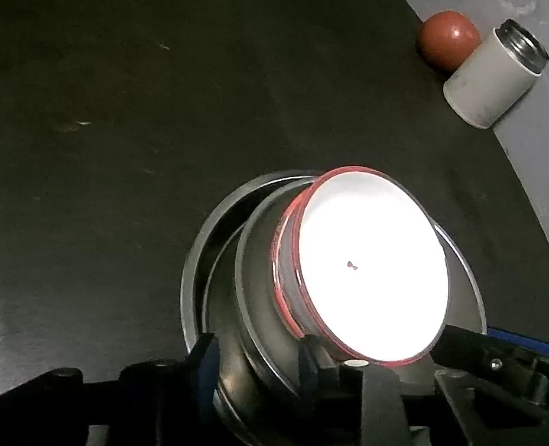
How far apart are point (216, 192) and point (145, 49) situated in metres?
0.128

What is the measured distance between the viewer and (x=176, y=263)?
0.221 metres

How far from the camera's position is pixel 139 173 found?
0.239 m

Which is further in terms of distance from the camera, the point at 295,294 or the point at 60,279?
the point at 60,279

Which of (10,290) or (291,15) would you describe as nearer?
(10,290)

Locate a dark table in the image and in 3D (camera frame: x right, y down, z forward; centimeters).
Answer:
(149, 81), at (-8.2, -9.5, 27.7)

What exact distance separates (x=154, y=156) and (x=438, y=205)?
0.692 feet

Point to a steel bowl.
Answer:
[255, 258]

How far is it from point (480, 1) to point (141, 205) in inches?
17.26

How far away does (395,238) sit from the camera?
17.8 cm

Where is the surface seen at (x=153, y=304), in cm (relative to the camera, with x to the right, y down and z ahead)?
(-5.8, 3.9, 20.6)

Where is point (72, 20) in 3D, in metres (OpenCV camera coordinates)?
(-0.149, -0.152, 0.282)

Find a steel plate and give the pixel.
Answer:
[195,258]

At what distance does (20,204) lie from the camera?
203mm

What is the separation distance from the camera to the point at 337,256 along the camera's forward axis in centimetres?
16.2

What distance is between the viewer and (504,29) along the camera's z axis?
0.347 metres

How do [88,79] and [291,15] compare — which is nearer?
[88,79]

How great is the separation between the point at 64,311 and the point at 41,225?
0.154 feet

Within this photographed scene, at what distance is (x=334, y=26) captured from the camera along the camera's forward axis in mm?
403

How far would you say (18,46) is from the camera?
0.252m
